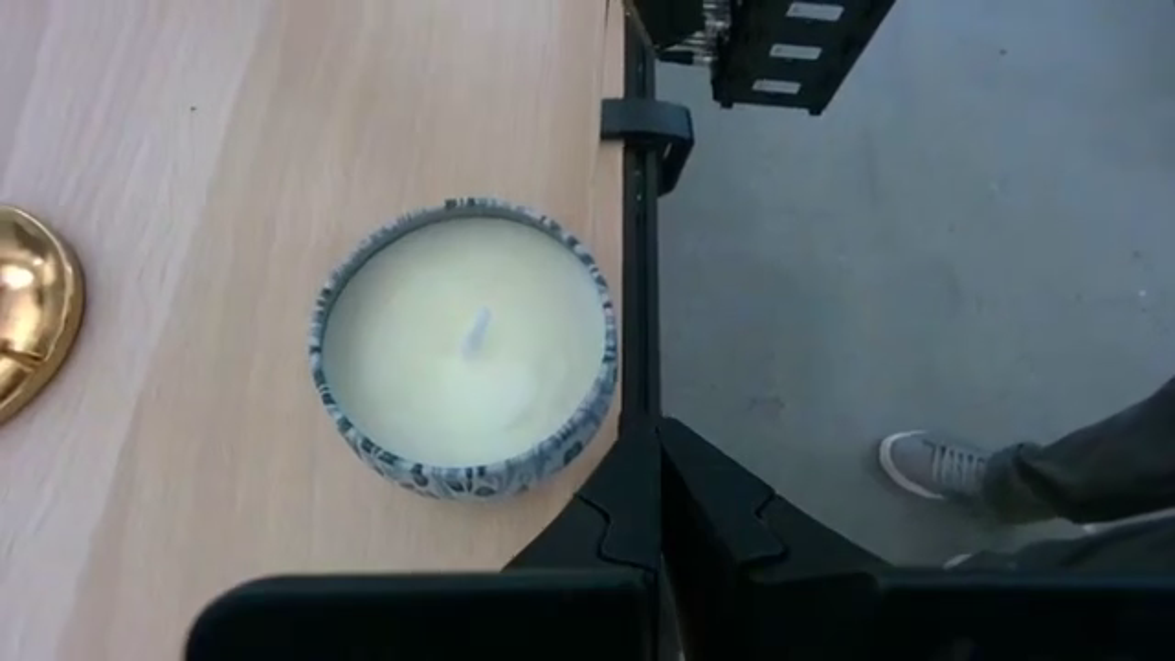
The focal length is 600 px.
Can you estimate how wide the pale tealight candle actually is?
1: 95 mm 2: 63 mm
2
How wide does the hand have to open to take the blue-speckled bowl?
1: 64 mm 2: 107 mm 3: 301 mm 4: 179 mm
1
